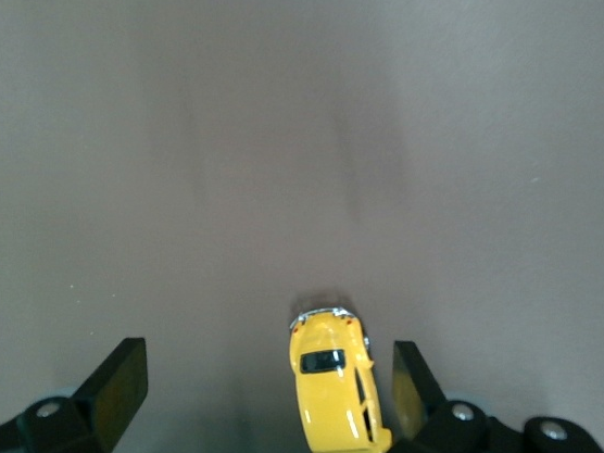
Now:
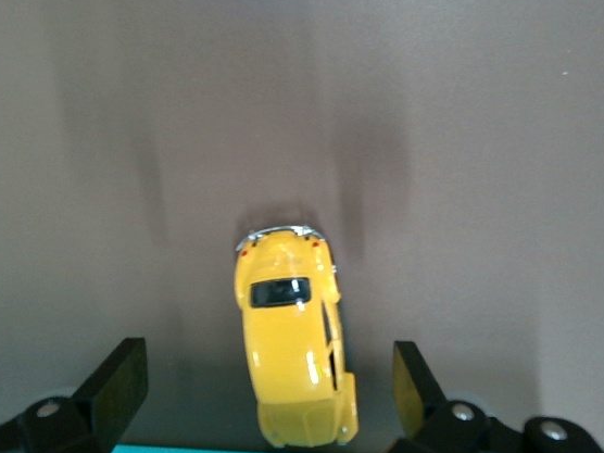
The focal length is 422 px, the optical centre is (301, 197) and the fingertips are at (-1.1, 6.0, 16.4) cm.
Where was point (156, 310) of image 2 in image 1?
[228, 377]
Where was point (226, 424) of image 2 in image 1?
out of view
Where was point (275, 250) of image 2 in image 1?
[319, 327]
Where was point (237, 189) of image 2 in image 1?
[289, 280]
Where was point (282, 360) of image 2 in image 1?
[327, 417]
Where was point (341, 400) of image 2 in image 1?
[378, 450]
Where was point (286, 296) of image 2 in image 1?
[328, 363]
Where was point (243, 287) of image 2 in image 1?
[296, 357]
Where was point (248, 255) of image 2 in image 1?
[298, 332]
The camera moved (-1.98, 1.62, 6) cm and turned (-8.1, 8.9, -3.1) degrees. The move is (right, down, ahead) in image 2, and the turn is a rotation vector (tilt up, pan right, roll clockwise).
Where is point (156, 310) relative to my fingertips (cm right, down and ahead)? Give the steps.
Match in image 1: (228, 377)
Lens distortion: small
Without the rotation = (228, 377) rotated by (8.1, -8.9, 3.1) degrees = (155, 310)
Shift in x = 155 − 156 = -1 px, too small to triangulate
Depth by eye ≈ 21.1 cm
Right of the camera = (x − centre x) × depth / focal length = (156 − 301) × 21.1 / 422 = -7.2 cm
Down from the camera = (y − centre y) × depth / focal length = (310 − 197) × 21.1 / 422 = 5.7 cm
Offset = (right, down, depth) − fingertips = (-7.2, 5.7, 21.1) − (-1.1, 6.0, 16.4) = (-6.1, -0.3, 4.7) cm
Between the fingers? no
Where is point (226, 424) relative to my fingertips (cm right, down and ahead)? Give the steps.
Match in image 1: out of view, so can't triangulate
Depth by eye ≈ 21.9 cm
Right of the camera = (x − centre x) × depth / focal length = (226 − 301) × 21.9 / 422 = -3.9 cm
Down from the camera = (y − centre y) × depth / focal length = (424 − 197) × 21.9 / 422 = 11.8 cm
Offset = (right, down, depth) − fingertips = (-3.9, 11.8, 21.9) − (-1.1, 6.0, 16.4) = (-2.8, 5.8, 5.5) cm
Between the fingers? no
